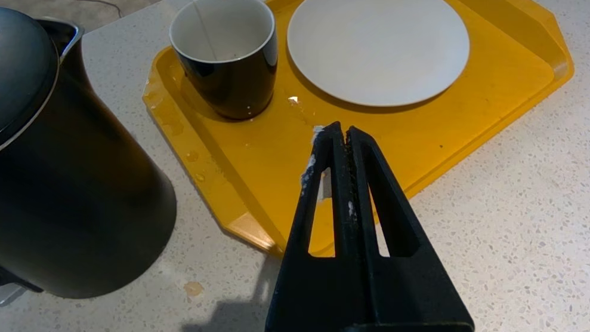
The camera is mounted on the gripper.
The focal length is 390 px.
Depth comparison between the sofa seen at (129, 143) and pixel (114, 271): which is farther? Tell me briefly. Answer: The camera can't see the sofa from here.
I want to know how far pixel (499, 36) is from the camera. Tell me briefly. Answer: 17.7 inches or so.
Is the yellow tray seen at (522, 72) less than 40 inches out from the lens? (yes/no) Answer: Yes.
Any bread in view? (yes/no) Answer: No.
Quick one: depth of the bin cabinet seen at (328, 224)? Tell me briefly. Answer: No bin cabinet in view, so I can't say.
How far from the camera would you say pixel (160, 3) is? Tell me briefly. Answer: It's about 19.9 inches away.
